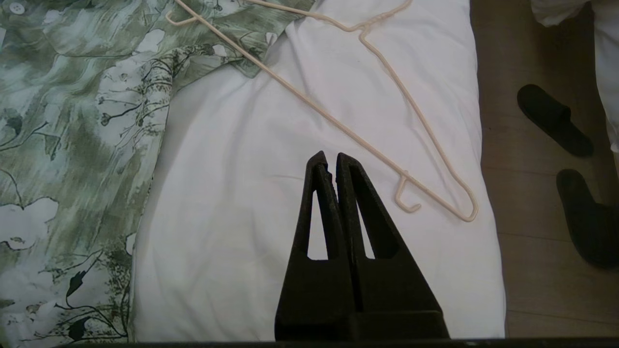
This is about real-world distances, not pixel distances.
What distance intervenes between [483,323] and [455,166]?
128 mm

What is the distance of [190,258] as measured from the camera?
240mm

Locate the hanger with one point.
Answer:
(390, 70)

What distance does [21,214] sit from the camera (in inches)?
9.60

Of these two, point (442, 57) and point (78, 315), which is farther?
point (442, 57)

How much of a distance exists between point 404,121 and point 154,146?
0.221 m

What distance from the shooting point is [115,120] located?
10.68 inches

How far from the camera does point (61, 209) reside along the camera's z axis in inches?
9.79

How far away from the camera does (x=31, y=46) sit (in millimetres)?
302

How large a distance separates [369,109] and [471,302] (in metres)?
0.182

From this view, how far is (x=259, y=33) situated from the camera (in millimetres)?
316

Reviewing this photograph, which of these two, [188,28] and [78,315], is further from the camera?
[188,28]

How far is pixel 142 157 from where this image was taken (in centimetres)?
24.9

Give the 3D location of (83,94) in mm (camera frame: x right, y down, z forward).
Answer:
(-199, -71, 270)

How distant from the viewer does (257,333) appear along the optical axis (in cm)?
21.6

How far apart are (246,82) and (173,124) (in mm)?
80

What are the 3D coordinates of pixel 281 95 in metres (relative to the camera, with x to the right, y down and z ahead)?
(-0.028, -0.077, 0.299)
